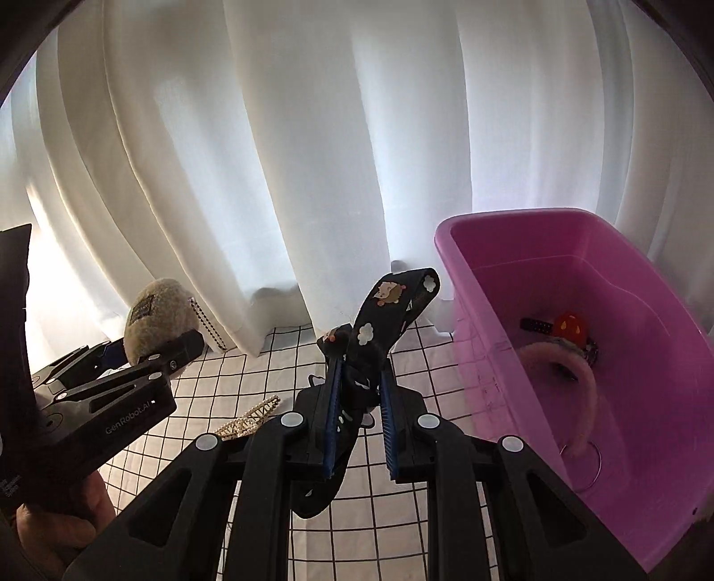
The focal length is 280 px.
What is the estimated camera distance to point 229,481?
6.1 centimetres

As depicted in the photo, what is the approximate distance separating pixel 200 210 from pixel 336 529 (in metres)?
0.410

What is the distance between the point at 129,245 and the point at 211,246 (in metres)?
0.155

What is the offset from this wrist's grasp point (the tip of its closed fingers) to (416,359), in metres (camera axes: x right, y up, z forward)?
(0.081, -0.044, 0.252)

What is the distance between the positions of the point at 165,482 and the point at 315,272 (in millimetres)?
293

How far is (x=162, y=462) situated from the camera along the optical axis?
29.1cm

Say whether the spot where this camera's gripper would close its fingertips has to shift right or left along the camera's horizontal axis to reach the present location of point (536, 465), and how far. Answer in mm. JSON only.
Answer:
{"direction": "right", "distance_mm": 47}

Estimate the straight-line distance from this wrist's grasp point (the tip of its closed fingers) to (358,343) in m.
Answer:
0.022

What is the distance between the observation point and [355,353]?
117 millimetres

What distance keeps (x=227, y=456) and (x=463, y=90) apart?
1.086ft

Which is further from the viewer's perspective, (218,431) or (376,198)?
(218,431)

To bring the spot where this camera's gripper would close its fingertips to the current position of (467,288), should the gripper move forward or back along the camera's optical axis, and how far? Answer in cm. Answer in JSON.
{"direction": "forward", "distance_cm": 7.2}

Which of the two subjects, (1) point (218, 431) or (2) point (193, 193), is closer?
(2) point (193, 193)

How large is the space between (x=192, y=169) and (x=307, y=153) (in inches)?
6.58

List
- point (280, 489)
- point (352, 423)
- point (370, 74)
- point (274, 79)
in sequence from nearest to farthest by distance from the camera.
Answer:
point (280, 489) → point (352, 423) → point (274, 79) → point (370, 74)

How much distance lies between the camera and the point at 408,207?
0.327 metres

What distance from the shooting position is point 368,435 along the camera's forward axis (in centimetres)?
31.0

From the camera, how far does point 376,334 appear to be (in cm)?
11.9

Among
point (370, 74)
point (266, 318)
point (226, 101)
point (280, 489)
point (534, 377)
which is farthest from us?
point (266, 318)

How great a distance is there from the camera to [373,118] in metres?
0.243

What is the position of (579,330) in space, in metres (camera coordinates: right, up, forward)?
(0.300, -0.036, 0.282)

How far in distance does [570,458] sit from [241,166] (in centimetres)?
55.9

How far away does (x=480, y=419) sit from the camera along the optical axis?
0.262 metres

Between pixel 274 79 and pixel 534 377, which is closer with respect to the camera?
pixel 274 79

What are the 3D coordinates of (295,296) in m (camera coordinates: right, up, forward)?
(-0.109, 0.012, 0.465)

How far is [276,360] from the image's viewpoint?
42.0cm

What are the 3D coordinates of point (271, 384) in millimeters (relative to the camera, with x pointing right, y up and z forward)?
(-132, -121, 387)
